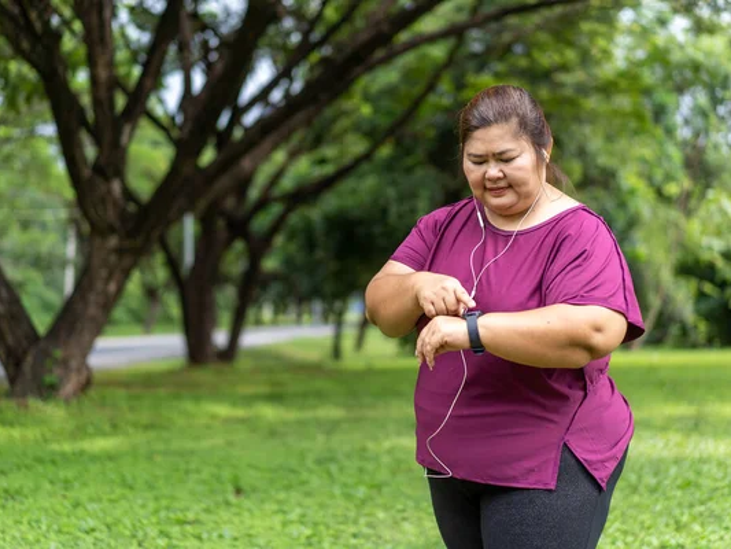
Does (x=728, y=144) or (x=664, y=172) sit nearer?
(x=664, y=172)

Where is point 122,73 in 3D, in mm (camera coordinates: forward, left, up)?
(16341, 4034, 3339)

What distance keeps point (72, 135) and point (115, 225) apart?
44.5 inches

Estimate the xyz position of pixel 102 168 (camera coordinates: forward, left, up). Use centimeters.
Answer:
(1086, 291, 117)

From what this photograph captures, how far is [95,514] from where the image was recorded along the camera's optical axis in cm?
606

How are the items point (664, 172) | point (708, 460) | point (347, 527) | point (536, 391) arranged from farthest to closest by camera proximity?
point (664, 172)
point (708, 460)
point (347, 527)
point (536, 391)

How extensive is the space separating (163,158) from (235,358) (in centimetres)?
1466

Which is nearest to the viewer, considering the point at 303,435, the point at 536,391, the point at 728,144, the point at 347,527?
the point at 536,391

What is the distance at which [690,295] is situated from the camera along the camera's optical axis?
3074 cm

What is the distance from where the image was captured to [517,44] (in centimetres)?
1794

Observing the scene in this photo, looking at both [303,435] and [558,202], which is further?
[303,435]

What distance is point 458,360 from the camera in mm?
2447

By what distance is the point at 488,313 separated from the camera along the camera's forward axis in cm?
230

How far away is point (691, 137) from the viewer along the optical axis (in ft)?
96.1

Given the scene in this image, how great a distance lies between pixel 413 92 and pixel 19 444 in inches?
432

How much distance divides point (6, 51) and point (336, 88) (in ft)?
14.5

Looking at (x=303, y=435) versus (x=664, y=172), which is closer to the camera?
(x=303, y=435)

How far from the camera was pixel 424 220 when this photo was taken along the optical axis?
2.69m

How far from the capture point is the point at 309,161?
24.4 m

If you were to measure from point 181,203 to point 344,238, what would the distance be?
11594 millimetres

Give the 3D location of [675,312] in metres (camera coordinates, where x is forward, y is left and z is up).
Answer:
(32.16, -10.13, -1.23)

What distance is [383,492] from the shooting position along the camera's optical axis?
7059 mm

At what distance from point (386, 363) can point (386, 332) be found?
20.1 m
